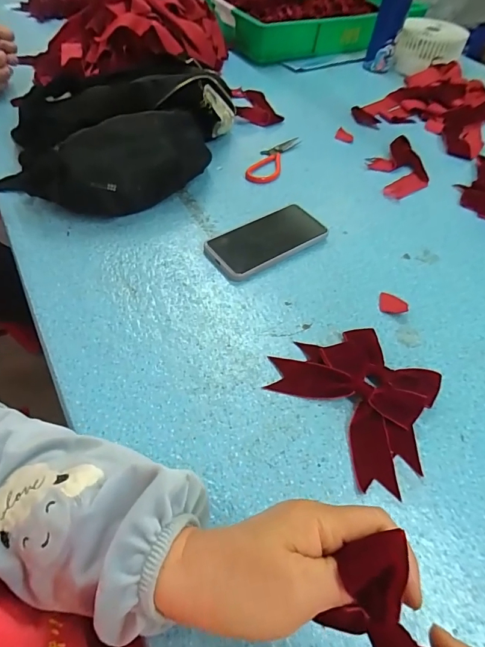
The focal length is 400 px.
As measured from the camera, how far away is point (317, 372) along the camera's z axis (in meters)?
0.408

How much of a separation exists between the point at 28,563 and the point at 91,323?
24.5 cm

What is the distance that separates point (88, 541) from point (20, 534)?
48 mm

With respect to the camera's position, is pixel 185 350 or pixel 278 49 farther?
pixel 278 49

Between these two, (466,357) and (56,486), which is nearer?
(56,486)

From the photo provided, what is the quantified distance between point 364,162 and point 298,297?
1.116ft

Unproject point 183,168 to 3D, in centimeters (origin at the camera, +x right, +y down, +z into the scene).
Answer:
(-8.0, -20.9, 52.9)

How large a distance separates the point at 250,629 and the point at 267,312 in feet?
1.040

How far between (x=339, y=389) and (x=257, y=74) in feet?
2.554

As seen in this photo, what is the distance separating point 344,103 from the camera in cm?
81.6

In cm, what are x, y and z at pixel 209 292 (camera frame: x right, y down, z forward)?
(-4.0, -3.8, 47.7)

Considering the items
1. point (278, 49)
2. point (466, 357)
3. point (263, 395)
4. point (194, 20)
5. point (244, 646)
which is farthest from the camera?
point (278, 49)

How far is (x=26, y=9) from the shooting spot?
0.962 meters

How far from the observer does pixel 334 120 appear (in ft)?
2.543

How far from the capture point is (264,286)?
495 mm

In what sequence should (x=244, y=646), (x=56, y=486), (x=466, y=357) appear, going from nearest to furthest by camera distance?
(x=56, y=486) → (x=244, y=646) → (x=466, y=357)

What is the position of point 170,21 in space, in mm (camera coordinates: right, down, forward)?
(-133, -557, 721)

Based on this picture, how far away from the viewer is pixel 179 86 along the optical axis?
57.9 cm

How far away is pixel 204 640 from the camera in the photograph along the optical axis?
0.279 metres

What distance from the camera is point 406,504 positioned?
35.0 cm

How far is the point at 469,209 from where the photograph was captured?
631 millimetres

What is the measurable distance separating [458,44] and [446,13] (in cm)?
24.9

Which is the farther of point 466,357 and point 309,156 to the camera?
point 309,156
